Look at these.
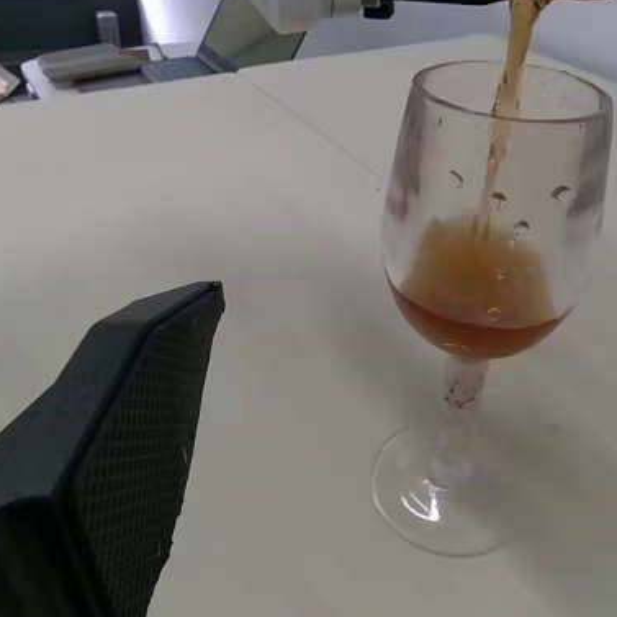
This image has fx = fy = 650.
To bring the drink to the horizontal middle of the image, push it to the left.
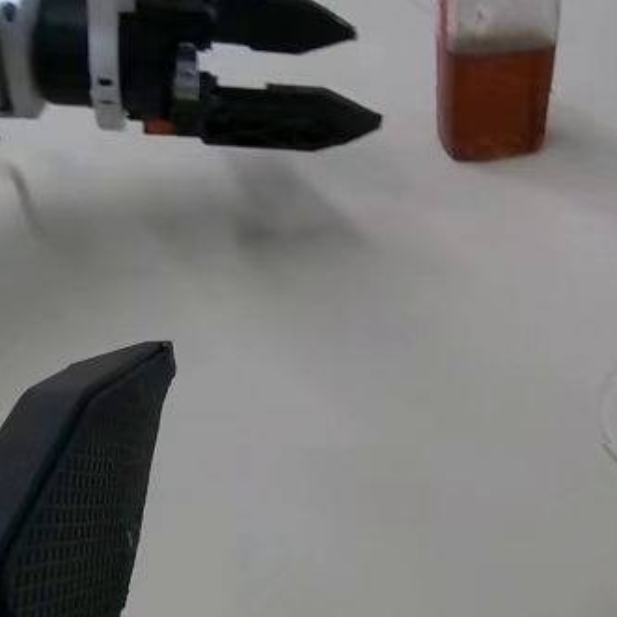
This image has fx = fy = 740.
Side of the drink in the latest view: right.
